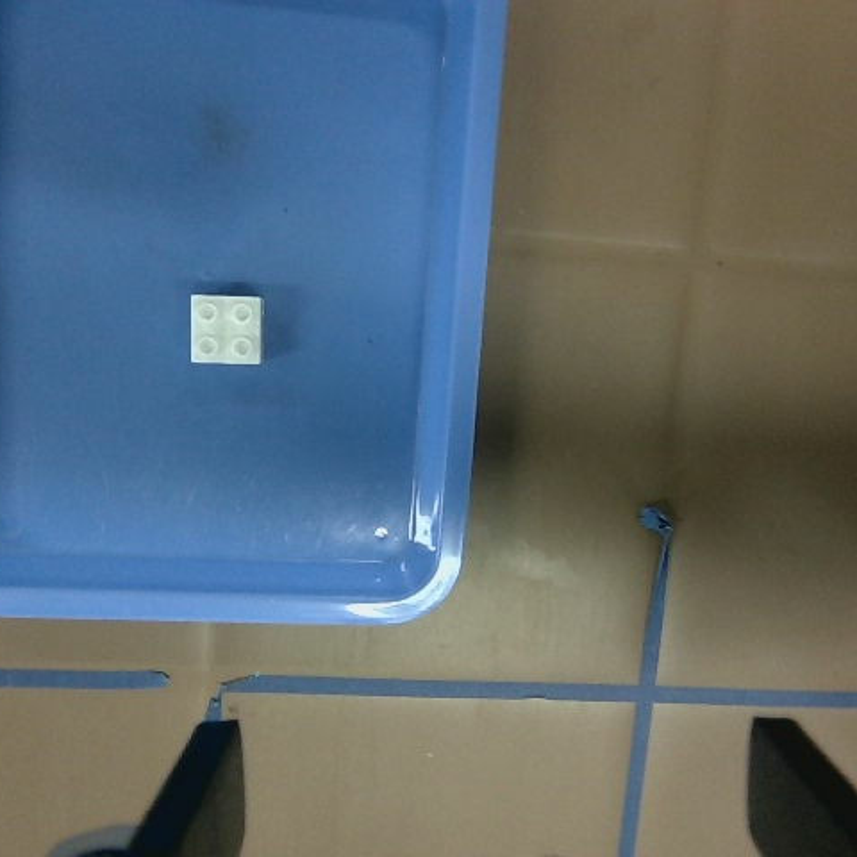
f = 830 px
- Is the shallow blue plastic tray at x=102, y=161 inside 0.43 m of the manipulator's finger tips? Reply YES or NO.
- YES.
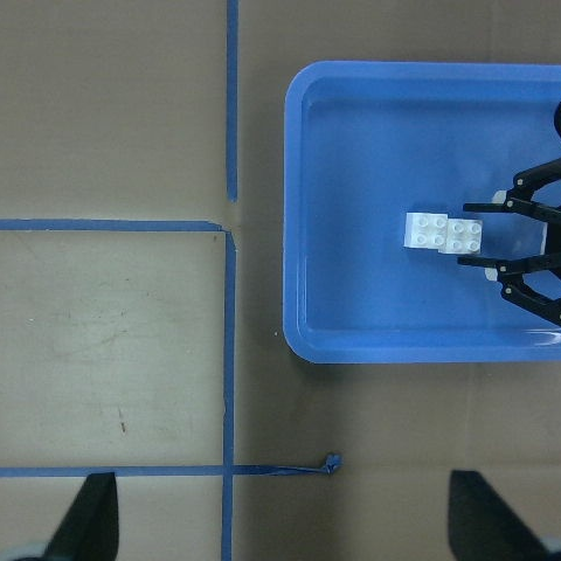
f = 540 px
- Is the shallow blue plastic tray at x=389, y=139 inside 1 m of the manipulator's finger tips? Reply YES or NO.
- YES.
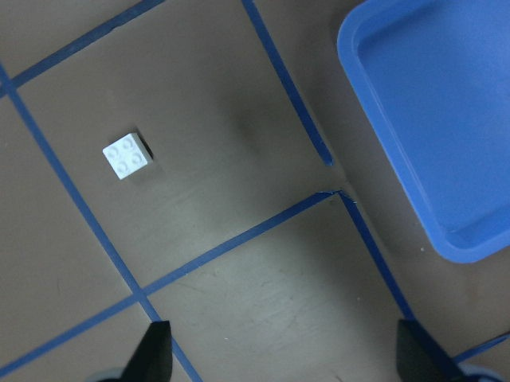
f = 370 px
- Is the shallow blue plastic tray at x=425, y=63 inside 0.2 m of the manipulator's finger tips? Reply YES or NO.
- NO.
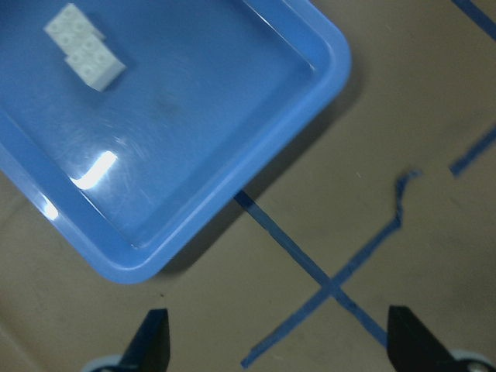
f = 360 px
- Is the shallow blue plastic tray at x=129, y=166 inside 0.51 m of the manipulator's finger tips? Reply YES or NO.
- YES.
